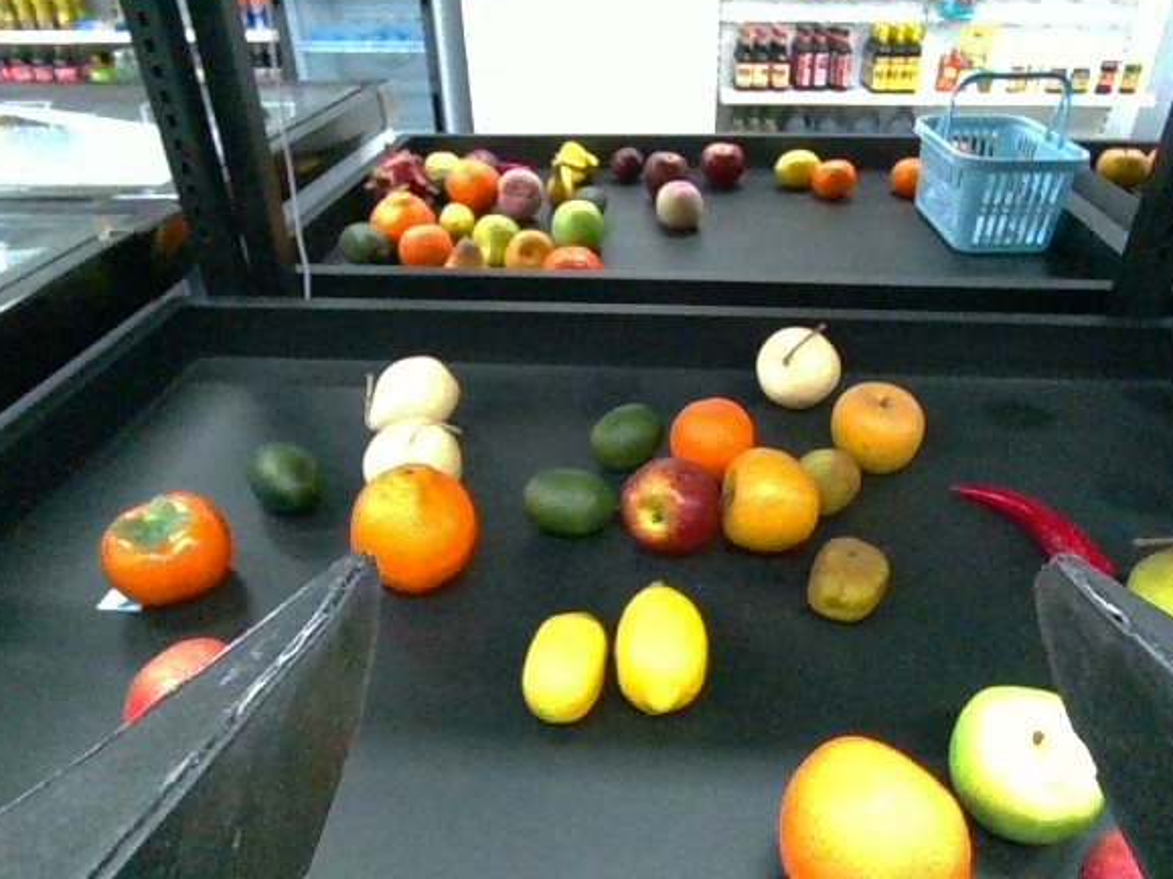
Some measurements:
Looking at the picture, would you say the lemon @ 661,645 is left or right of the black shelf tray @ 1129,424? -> left
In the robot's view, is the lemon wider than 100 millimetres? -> no
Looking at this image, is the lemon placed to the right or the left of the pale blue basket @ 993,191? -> left
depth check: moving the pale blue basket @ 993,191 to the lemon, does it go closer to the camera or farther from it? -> closer
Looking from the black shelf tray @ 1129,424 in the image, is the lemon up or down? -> down
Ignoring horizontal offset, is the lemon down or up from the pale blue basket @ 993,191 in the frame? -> down
